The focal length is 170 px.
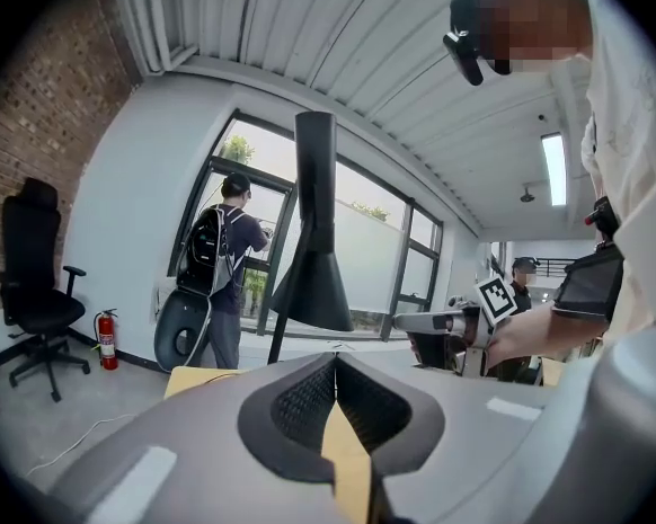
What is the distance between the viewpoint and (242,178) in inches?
41.20

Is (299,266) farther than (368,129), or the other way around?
(368,129)

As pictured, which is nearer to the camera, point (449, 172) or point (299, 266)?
point (299, 266)

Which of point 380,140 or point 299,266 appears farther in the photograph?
point 380,140

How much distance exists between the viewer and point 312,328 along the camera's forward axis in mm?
1864

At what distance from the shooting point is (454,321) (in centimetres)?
21.0

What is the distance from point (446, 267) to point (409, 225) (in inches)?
42.05

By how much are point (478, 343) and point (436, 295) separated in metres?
3.017

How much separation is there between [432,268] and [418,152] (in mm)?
1934

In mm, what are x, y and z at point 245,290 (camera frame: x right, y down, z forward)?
(-821, 273, 1579)

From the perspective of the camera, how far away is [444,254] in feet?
8.855

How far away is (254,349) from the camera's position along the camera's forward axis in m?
1.267

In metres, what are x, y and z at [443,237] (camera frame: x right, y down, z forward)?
(2.138, -0.482, 2.784)

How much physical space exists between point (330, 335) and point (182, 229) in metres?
1.885

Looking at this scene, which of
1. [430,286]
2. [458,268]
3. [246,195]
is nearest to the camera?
[246,195]

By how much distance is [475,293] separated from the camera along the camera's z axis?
203 mm

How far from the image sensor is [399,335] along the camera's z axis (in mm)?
2468

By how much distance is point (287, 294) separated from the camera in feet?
0.568

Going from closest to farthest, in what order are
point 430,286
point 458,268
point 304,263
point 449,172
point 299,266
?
point 299,266, point 304,263, point 449,172, point 458,268, point 430,286

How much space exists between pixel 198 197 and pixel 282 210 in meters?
0.807

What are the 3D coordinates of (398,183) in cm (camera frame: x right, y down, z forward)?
(98.5, -112.5, 219.1)

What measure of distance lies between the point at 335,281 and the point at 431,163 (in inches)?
104.49

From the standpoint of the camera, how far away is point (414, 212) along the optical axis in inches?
101.68
